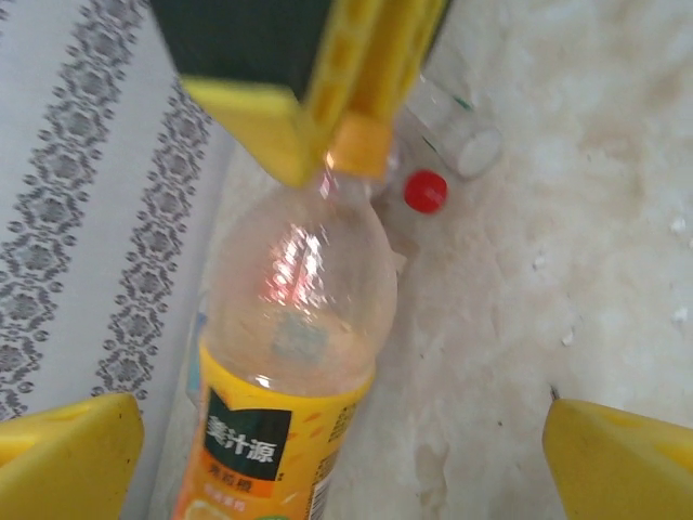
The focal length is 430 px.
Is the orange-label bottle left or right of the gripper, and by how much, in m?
0.024 left

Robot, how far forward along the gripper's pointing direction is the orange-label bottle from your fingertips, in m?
0.021

